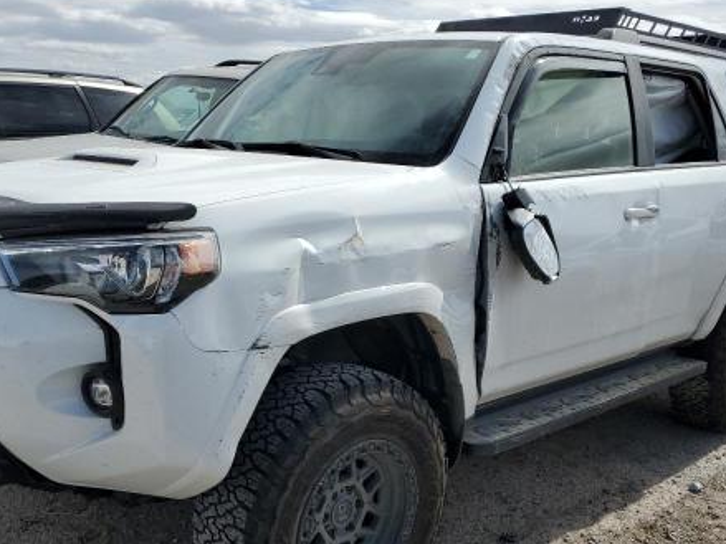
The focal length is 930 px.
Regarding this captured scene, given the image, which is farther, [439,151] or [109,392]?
[439,151]

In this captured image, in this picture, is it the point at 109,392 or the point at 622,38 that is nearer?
the point at 109,392

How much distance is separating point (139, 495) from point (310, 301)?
80 centimetres

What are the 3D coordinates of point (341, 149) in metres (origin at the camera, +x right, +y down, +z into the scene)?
(-0.08, -0.44, 3.41)

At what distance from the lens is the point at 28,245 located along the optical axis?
2.40 metres

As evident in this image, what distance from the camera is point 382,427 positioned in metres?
2.80

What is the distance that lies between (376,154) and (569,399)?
1315 mm

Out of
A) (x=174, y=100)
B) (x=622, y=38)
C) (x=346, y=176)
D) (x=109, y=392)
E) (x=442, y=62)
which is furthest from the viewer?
(x=174, y=100)

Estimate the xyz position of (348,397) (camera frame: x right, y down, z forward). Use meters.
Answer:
(-0.04, 0.36, 2.69)

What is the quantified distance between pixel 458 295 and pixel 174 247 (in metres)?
1.06

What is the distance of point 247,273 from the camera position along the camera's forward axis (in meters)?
2.48

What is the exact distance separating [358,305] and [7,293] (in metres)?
0.96

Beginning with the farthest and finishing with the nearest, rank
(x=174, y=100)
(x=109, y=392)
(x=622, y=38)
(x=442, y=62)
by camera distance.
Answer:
(x=174, y=100), (x=622, y=38), (x=442, y=62), (x=109, y=392)

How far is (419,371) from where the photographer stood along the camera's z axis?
10.4ft

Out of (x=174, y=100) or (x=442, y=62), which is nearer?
(x=442, y=62)

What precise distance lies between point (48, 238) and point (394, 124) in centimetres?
147

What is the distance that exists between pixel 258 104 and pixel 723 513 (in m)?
2.65

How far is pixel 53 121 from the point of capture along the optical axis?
333 inches

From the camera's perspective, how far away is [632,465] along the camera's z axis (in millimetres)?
4576

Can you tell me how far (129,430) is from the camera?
237 centimetres

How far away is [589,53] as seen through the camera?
3920mm

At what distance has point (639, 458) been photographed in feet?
15.3

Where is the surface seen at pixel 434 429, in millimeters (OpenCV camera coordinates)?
(227, 503, 2975)
